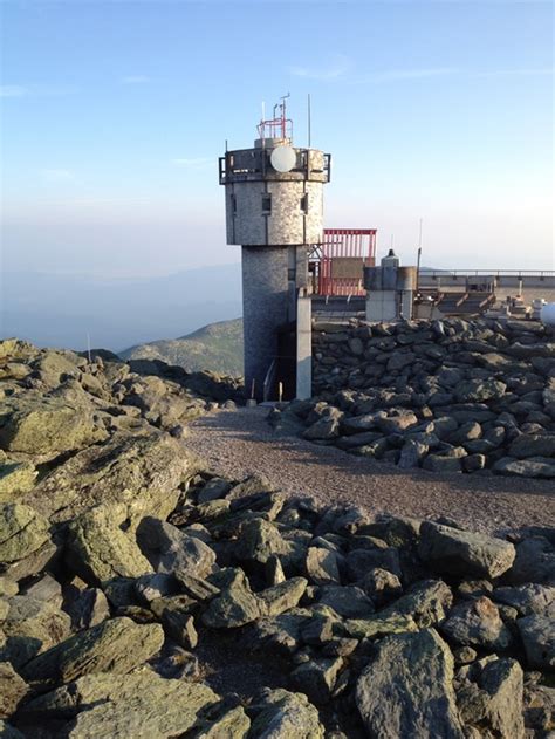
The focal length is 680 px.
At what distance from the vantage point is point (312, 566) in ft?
39.5

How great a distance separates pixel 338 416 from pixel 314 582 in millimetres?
9585

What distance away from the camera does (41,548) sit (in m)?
11.5

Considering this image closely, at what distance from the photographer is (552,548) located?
13117mm

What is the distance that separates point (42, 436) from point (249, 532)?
18.3 ft

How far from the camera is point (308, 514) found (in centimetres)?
1520

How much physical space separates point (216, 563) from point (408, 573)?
350 cm

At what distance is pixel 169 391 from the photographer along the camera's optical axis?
92.4 feet

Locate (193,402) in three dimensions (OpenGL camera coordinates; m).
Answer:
(-3.11, -1.22, -25.31)

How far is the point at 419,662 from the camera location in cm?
862

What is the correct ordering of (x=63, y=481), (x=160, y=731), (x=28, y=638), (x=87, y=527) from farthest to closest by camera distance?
(x=63, y=481)
(x=87, y=527)
(x=28, y=638)
(x=160, y=731)

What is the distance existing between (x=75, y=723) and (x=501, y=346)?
2000cm

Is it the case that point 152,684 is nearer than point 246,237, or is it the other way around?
point 152,684

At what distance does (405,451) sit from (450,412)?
2978 mm

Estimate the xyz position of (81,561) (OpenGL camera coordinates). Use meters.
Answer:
(-3.25, -3.18, -11.27)

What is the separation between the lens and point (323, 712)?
8.51 meters

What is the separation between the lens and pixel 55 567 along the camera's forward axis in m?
11.5

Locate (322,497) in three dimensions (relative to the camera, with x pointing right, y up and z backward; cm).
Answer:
(106, -301, -1605)

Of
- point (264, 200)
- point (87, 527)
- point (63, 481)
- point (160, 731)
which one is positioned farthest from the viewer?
point (264, 200)

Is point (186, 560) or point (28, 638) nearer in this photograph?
point (28, 638)

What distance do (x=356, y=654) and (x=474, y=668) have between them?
5.40 feet

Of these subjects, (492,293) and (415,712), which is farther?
(492,293)

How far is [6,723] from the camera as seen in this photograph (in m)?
7.56
